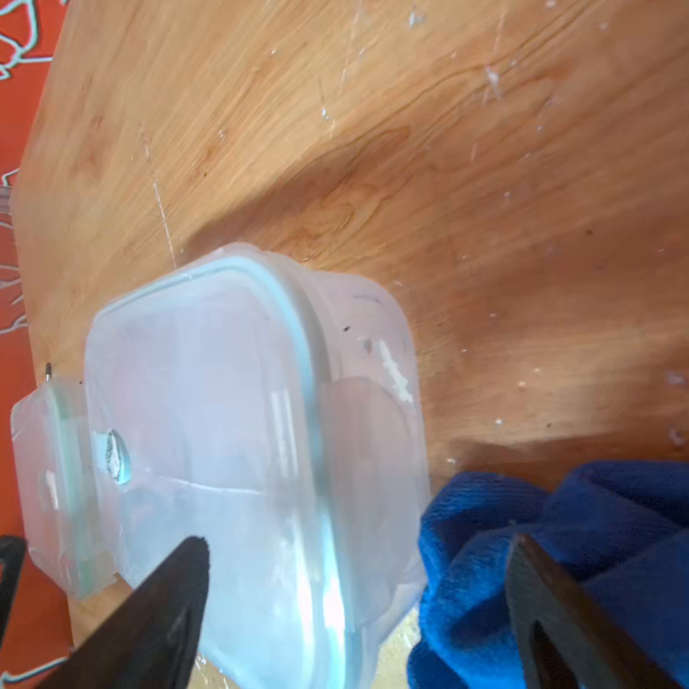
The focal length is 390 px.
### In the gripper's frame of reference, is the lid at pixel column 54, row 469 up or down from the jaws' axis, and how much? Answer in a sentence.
The TCP, moving up or down in the tool frame to center on the lid at pixel column 54, row 469, needs to go 12.6 centimetres down.

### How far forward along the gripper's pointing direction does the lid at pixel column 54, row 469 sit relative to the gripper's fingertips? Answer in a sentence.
In the gripper's forward direction, the gap from the tips to the lid at pixel column 54, row 469 measures 15.3 centimetres.

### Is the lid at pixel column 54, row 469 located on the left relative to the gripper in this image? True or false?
True

